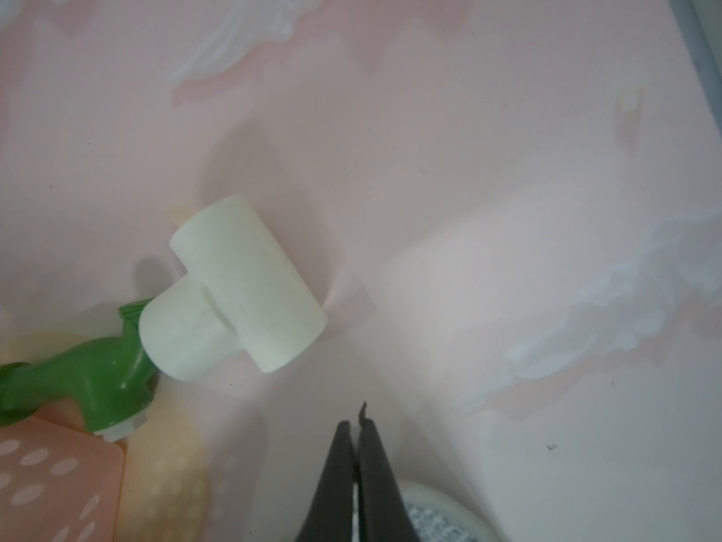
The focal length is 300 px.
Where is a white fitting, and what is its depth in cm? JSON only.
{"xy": [241, 303], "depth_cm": 11.2}
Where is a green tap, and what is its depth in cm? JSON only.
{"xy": [105, 373], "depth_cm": 13.8}
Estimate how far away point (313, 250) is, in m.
0.146
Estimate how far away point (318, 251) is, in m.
0.146
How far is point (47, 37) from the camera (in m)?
0.144
